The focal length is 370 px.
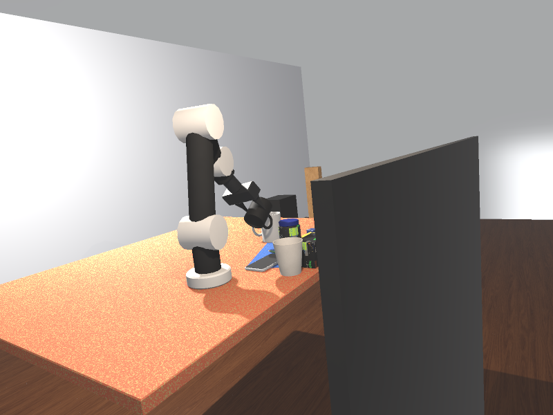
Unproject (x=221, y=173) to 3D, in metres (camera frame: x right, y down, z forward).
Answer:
(-0.176, -0.107, 1.197)

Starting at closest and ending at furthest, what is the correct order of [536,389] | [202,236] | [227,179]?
[202,236]
[227,179]
[536,389]

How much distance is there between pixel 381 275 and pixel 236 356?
202.7 cm

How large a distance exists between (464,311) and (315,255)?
1.433ft

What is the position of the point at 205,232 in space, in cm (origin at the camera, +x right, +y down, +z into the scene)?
(-18.6, 6.6, 98.6)

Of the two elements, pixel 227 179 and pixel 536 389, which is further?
pixel 536 389

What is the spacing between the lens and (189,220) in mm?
1022

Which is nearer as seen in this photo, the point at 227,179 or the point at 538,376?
the point at 227,179

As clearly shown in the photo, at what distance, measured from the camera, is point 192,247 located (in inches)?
40.37

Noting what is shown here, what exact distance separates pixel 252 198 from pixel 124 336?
0.621 meters

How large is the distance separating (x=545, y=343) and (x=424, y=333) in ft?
6.445

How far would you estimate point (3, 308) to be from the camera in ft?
3.369

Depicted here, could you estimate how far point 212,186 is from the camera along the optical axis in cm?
103.0

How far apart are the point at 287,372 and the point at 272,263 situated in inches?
45.43

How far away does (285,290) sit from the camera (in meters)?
0.936

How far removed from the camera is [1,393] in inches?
83.39

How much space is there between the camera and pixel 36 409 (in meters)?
1.948

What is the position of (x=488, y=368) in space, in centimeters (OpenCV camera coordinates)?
(106.8, 81.0, 188.9)

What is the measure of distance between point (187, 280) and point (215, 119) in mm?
449

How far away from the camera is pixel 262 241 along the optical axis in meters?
1.476

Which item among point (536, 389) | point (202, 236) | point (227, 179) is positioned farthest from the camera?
point (536, 389)

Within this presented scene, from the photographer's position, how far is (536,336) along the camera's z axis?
2124 mm
